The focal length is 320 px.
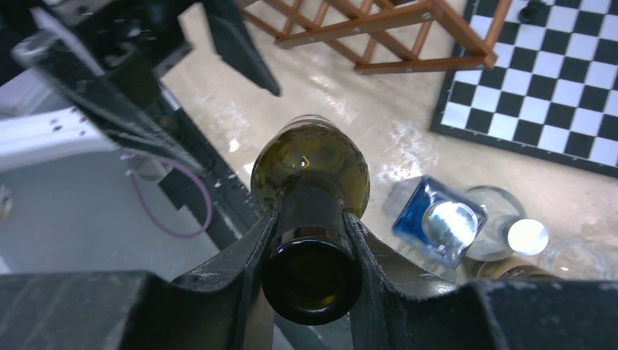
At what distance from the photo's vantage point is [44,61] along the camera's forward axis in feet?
0.536

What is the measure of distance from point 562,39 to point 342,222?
556 millimetres

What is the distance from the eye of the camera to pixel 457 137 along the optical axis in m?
0.494

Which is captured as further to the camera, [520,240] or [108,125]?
[520,240]

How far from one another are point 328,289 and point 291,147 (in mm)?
98

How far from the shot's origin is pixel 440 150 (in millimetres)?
517

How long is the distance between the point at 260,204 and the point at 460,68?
0.323m

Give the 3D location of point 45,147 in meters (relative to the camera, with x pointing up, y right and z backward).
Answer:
(0.040, -0.343, -0.398)

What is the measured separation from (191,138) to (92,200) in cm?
24.2

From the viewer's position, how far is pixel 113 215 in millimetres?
610

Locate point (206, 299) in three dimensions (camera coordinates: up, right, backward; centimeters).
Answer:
(-1.9, -1.7, -5.0)

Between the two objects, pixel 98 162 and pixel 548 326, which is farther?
pixel 98 162

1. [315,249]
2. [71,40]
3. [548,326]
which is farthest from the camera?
[71,40]

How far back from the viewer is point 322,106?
0.553 meters

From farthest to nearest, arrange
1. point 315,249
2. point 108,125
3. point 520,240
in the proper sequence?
1. point 520,240
2. point 108,125
3. point 315,249

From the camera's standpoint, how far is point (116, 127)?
0.218 m

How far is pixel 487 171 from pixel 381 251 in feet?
1.594

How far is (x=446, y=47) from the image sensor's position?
51.7 cm

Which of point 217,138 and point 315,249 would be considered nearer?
point 315,249

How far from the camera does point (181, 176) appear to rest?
0.588 meters

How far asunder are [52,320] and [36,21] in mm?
316

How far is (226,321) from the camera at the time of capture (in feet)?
0.197

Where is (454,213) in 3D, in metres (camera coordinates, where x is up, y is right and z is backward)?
(-0.023, 0.097, -0.219)
